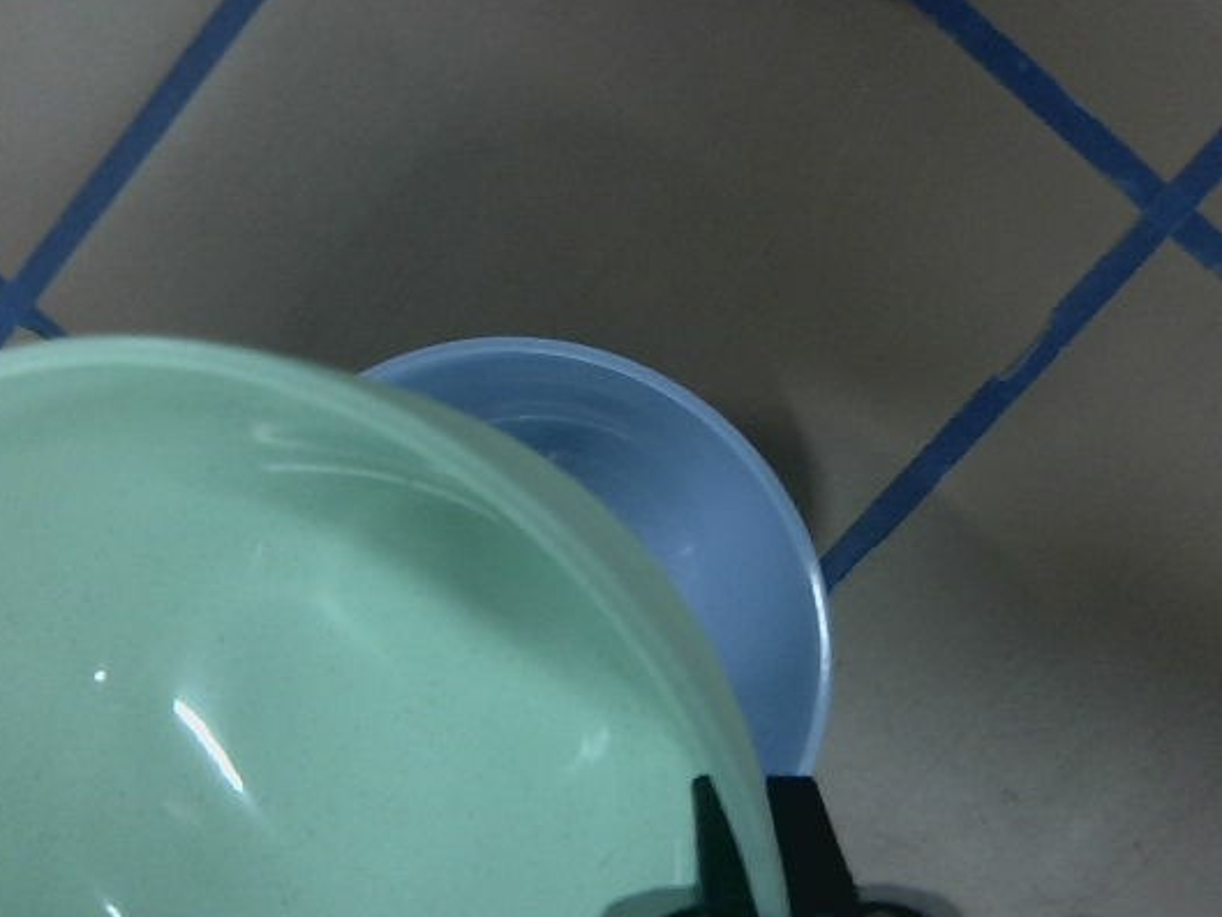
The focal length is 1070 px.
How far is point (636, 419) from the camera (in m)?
0.27
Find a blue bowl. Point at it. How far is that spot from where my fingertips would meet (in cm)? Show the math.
Where the fingertips would meet: at (756, 843), depth ≈ 16.0 cm
Blue bowl: at (726, 573), depth ≈ 28.8 cm
Ahead = object depth − fingertip depth = 28.8 − 16.0 = 12.8 cm
Right of the fingertips ≈ 0.2 cm
Down from the fingertips ≈ -2.7 cm
Straight-line distance = √(ahead² + right² + down²) = √(12.8² + 0.2² + (-2.7)²) = 13.1 cm
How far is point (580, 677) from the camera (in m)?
0.18
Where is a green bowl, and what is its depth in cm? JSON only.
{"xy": [278, 689], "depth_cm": 18.8}
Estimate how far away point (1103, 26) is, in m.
0.29
